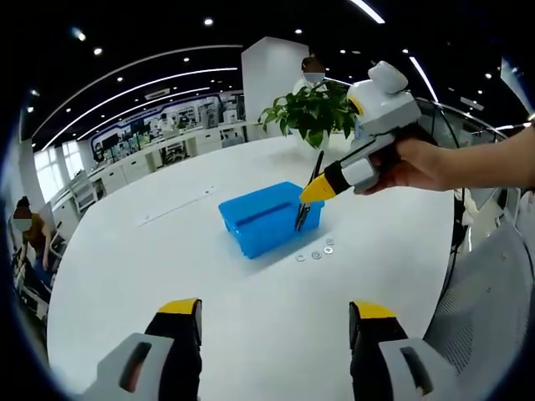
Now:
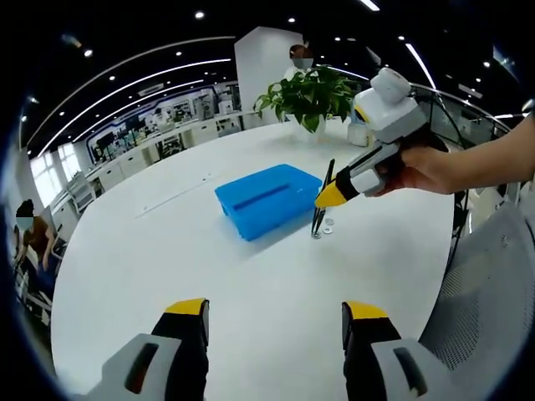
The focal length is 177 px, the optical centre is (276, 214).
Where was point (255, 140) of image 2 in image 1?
[258, 153]
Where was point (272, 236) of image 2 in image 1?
[273, 255]
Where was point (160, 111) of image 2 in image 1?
[165, 116]
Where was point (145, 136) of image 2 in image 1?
[149, 141]
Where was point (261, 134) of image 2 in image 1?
[264, 148]
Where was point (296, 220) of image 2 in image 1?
[298, 239]
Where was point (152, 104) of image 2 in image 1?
[158, 109]
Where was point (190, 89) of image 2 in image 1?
[195, 96]
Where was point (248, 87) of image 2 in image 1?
[255, 100]
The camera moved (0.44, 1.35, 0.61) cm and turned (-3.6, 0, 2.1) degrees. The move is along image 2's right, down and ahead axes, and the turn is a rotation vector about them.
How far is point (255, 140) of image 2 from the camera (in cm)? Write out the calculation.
Same point in image 1: (258, 153)
Lens distortion: too large to triangulate
Depth ≈ 77.4 cm
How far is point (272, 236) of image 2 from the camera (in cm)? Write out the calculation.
Same point in image 1: (273, 255)
Lens distortion: small
With the camera's turn undone = (273, 255) rotated by (3.6, 0, -2.1) degrees = (274, 244)
Shift in y = 244 − 236 = 8 px, too small to triangulate
Depth ≈ 28.5 cm
